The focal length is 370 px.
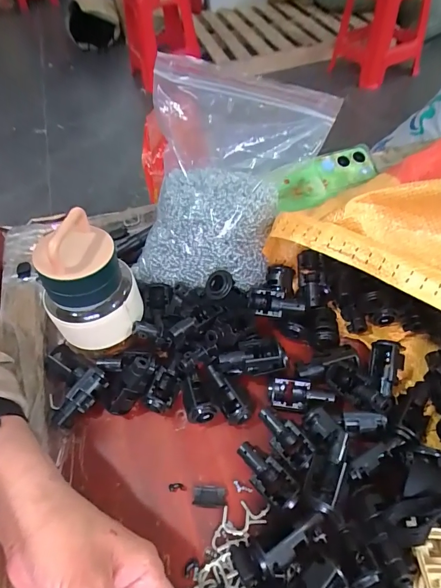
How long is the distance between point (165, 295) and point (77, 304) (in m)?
0.094

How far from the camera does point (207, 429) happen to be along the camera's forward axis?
0.308 meters

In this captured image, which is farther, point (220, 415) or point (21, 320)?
point (21, 320)

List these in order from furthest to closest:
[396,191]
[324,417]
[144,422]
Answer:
[144,422]
[324,417]
[396,191]

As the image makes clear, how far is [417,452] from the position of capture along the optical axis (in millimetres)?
255

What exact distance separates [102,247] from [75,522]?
18.8cm

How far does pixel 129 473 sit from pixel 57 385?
4.22 inches

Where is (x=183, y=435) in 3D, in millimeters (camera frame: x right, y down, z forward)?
(-31, 118, 307)

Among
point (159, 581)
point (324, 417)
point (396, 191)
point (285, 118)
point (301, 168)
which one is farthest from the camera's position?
point (301, 168)

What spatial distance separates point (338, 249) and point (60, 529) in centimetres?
24.8

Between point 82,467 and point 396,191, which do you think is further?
point 82,467

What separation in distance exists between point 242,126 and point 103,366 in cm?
25.7

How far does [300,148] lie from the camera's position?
33.9 centimetres

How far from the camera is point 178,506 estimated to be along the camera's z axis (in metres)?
0.275

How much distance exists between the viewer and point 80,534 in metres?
0.202

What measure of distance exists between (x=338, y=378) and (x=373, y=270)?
0.335ft

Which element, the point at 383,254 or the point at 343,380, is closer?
the point at 383,254

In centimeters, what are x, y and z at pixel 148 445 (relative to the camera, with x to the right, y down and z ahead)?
(-5.9, 12.5, 30.2)

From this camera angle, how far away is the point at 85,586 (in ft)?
0.610

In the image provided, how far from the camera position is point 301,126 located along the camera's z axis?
34.2cm

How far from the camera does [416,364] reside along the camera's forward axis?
329mm

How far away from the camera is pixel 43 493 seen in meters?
0.215

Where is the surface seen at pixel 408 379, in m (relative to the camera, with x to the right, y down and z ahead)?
(0.165, 0.075, 0.323)
